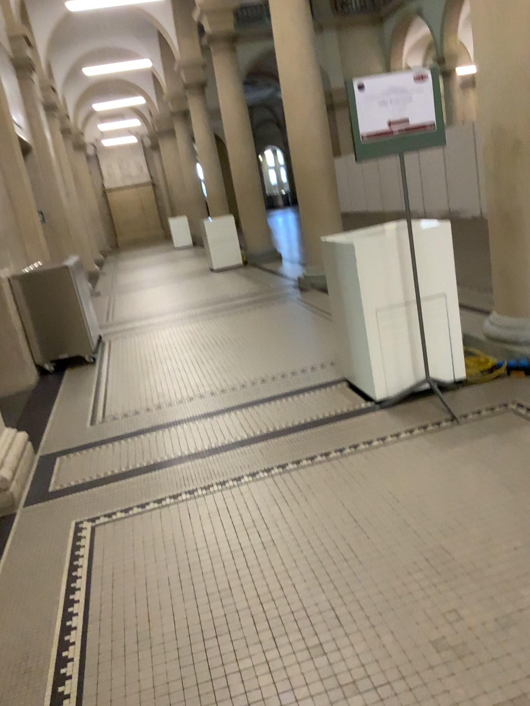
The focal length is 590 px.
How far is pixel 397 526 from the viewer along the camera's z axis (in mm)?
2334

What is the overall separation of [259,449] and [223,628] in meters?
1.35

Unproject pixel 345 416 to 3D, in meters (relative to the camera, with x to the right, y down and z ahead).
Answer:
(0.46, 0.39, 3.47)

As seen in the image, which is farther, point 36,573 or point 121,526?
point 121,526

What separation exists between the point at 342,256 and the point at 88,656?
240 cm

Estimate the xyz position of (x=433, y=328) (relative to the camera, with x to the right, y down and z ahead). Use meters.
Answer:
(1.02, -0.14, 3.59)

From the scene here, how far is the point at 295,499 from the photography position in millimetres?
2676

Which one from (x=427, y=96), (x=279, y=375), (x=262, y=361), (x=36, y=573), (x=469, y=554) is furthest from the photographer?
(x=262, y=361)

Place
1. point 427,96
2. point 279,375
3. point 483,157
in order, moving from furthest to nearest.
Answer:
point 279,375
point 483,157
point 427,96

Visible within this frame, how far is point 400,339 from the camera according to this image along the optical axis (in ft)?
11.6

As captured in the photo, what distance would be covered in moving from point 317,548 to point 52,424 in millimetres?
2570

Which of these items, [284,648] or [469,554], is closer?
[284,648]

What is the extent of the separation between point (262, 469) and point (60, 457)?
4.48 ft

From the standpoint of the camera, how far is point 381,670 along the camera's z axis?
5.54 ft

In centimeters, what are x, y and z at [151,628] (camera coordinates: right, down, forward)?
(-39, 96, 203)

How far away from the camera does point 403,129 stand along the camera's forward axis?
10.0 feet

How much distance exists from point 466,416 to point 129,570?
6.20 feet

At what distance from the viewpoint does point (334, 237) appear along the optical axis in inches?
135

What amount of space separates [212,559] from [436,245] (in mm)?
2197

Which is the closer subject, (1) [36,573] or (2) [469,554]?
(2) [469,554]

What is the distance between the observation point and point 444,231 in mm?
3488

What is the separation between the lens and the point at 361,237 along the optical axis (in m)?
3.37

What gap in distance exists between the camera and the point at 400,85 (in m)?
3.01
